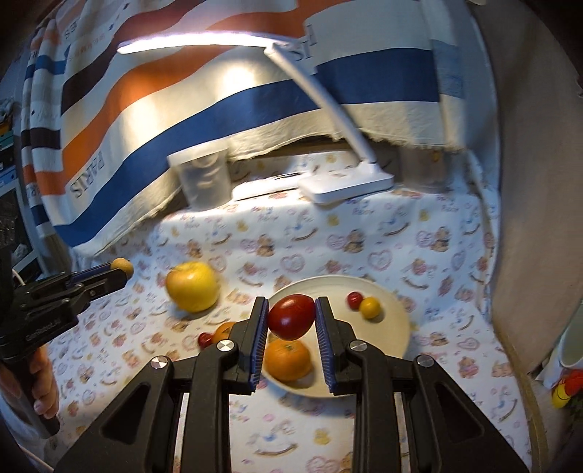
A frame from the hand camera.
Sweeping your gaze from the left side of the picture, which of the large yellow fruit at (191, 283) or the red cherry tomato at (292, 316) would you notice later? The red cherry tomato.
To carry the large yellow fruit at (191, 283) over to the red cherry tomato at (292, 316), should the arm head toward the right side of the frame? Yes.
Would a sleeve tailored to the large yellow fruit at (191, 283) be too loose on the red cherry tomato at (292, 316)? Yes.
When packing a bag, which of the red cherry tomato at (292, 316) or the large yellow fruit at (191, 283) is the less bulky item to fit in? The red cherry tomato.
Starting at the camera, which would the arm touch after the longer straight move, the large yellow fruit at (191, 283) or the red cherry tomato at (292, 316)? The large yellow fruit.
